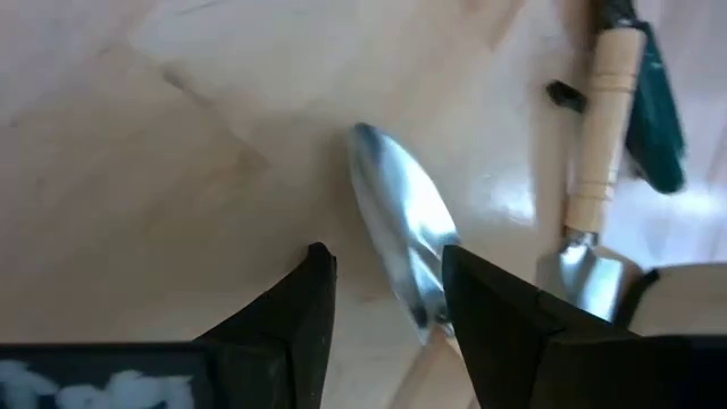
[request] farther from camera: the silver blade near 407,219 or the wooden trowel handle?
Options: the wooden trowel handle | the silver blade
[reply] the wooden trowel handle
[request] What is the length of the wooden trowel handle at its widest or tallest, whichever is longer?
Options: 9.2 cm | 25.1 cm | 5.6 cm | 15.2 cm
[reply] 9.2 cm
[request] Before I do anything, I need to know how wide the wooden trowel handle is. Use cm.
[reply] 1.8 cm
